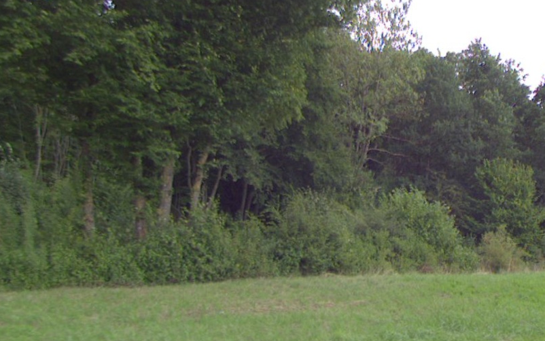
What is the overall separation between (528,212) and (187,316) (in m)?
40.9

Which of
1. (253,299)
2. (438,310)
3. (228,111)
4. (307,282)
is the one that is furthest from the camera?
(228,111)

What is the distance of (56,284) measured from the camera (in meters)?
15.0

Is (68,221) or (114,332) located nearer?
(114,332)

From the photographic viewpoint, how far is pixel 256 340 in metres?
9.00

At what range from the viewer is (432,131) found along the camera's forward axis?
53099 millimetres

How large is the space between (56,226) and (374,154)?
44.0 metres

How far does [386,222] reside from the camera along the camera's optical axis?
67.6ft

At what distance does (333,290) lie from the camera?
48.2 feet

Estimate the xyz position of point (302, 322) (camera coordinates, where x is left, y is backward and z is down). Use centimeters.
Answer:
(-46, -1035, 227)

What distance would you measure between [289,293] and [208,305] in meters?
2.11

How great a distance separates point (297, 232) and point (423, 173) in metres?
37.3

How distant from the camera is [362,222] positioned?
21147 millimetres

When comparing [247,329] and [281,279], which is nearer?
[247,329]

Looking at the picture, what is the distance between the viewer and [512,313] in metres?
11.9

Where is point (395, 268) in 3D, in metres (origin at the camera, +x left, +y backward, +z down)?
(-3.67, -19.69, 2.78)

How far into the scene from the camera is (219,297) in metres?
13.7

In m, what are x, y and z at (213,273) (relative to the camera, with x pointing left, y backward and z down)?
(1.41, -16.37, 2.38)

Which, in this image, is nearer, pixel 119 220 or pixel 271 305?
pixel 271 305

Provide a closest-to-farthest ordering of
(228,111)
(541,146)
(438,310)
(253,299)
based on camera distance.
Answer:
(438,310) → (253,299) → (228,111) → (541,146)

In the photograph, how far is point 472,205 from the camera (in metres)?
51.7

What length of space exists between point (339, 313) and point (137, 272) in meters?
5.84

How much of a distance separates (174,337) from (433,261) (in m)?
13.0
